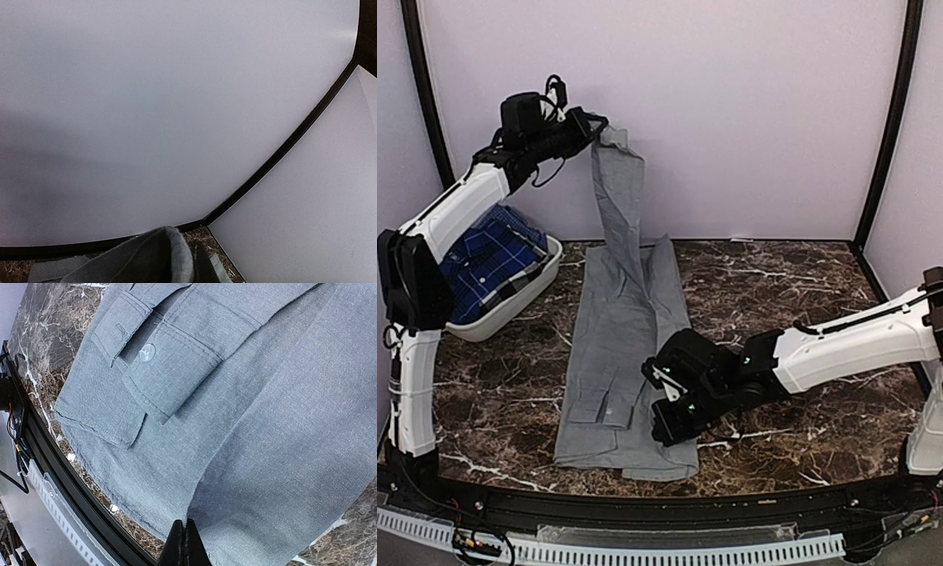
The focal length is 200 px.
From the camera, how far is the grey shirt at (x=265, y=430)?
around 9.9 cm

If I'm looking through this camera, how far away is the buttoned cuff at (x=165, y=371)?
around 12.0 cm

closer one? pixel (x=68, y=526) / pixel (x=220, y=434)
pixel (x=220, y=434)

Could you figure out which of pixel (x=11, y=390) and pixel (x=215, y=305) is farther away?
pixel (x=11, y=390)

